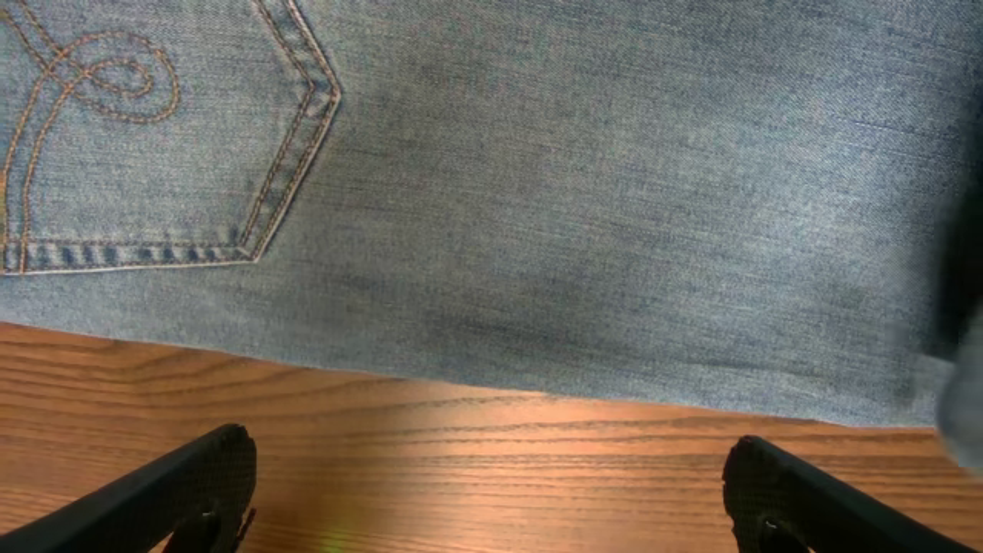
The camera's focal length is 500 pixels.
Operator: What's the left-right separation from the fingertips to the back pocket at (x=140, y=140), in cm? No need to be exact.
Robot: 11 left
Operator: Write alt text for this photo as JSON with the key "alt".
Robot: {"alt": "Denim garment with a stitched pocket lying on a wooden surface, seen from above a gripper"}
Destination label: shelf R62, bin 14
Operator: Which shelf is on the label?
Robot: The label says shelf R62.
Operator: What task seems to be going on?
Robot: Folding or handling jeans
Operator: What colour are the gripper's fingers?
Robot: The gripper's fingers are black.
